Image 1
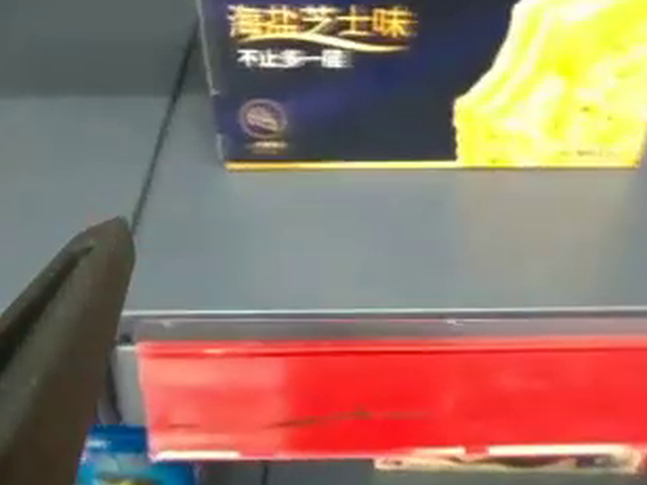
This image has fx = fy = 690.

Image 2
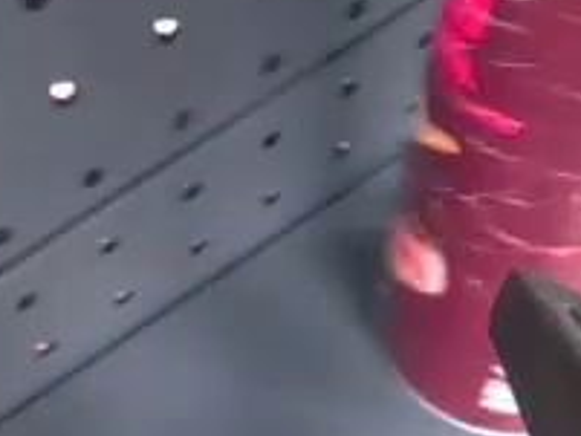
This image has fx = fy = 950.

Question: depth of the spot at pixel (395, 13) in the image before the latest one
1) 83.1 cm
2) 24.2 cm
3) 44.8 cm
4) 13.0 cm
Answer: 2)

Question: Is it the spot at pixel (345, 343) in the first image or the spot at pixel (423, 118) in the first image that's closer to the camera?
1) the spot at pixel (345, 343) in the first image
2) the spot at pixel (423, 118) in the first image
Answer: 1)

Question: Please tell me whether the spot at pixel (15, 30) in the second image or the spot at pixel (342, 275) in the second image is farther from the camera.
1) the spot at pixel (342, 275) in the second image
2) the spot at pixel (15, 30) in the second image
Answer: 1)

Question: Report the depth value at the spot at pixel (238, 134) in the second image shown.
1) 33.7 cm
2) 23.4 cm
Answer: 2)

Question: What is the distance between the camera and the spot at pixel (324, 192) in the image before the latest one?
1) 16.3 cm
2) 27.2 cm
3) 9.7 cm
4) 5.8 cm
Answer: 2)

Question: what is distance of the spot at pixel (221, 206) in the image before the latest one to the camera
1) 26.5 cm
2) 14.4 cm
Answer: 1)

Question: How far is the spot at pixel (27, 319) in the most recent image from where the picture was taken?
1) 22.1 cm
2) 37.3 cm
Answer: 1)

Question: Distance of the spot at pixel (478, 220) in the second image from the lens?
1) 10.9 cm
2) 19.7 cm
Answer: 2)

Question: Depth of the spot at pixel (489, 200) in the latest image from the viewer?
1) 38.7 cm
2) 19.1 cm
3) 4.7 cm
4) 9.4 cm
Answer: 2)

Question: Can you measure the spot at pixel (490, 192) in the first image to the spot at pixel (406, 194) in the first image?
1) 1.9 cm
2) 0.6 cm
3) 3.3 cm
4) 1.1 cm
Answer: 3)

